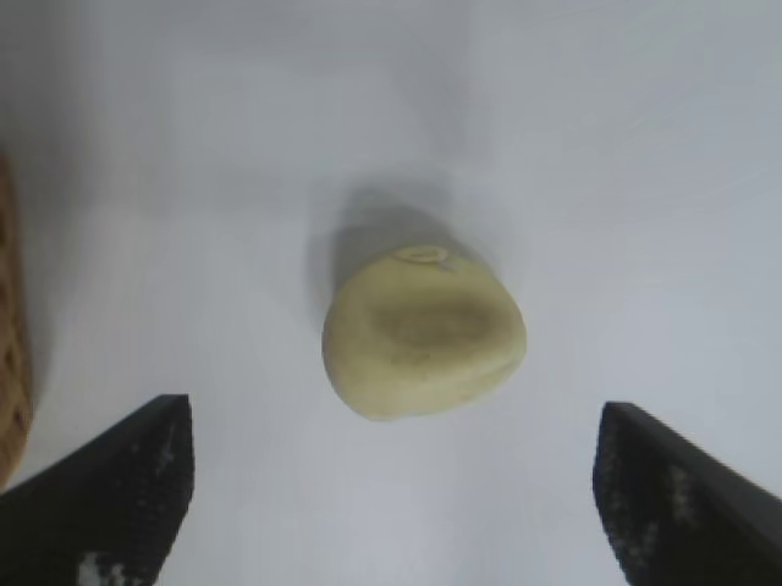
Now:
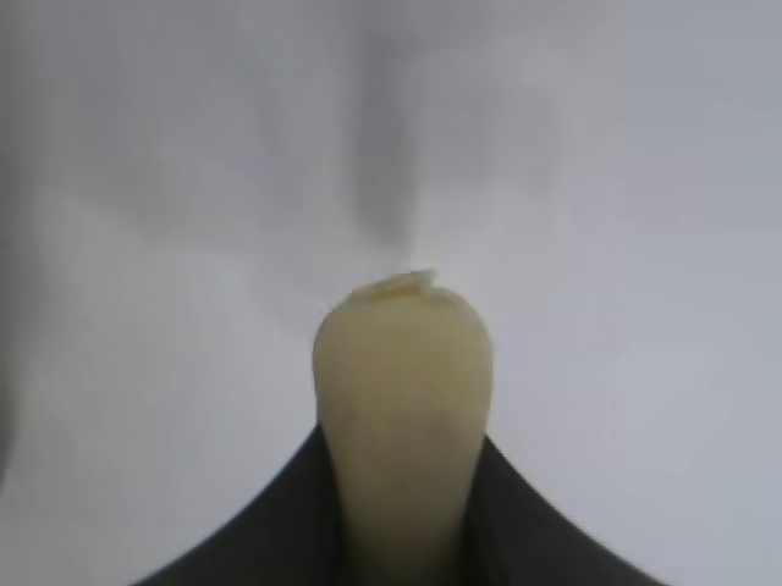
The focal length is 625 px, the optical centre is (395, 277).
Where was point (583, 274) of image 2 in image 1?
[554, 222]
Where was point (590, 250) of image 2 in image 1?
[559, 202]
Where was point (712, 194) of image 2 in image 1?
[658, 153]
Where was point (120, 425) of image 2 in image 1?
[162, 361]
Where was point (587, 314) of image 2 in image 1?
[558, 258]
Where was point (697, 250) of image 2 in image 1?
[647, 201]
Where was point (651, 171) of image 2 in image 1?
[607, 134]
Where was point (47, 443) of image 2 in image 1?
[97, 378]
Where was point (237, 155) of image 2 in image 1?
[268, 124]
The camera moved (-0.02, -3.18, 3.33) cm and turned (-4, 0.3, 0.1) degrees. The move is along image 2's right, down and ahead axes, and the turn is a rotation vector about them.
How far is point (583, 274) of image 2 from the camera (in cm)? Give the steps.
In image 1: (554, 222)
Lens distortion: small
Without the rotation = (554, 222) rotated by (4, -0.3, -0.1) degrees = (552, 178)
Parallax in y = 178 − 274 = -96 px
Pixels from centre = 178 − 277 = -99 px
Depth = (focal length × move down − pixels from centre × move ahead) / parallax = (625 × (-3.18) − (-99) × 3.33) / (-96) = (-1987.5 − (-329.67)) / (-96) = -1657.83 / (-96) = 17.3 cm
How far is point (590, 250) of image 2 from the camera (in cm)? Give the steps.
In image 1: (559, 202)
Lens distortion: small
Without the rotation = (559, 202) rotated by (4, -0.3, -0.1) degrees = (557, 157)
Parallax in y = 157 − 250 = -93 px
Pixels from centre = 157 − 277 = -120 px
Depth = (focal length × move down − pixels from centre × move ahead) / parallax = (625 × (-3.18) − (-120) × 3.33) / (-93) = (-1987.5 − (-399.6)) / (-93) = -1587.9 / (-93) = 17.1 cm
